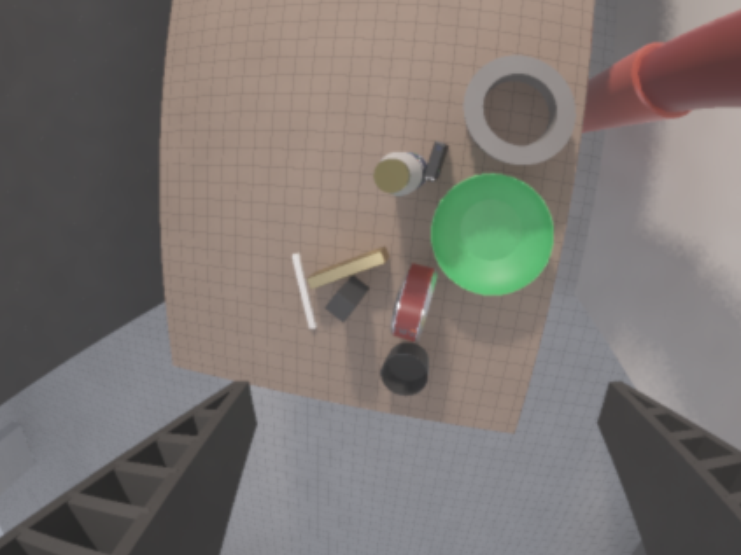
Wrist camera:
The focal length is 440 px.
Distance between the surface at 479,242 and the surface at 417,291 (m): 0.105
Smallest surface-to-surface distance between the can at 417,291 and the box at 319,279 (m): 0.025
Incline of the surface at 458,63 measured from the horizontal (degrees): 0
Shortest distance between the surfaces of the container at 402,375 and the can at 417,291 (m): 0.024
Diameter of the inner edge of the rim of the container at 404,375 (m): 0.057
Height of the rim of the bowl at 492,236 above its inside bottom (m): 0.036
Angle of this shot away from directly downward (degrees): 20
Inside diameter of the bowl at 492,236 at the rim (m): 0.131
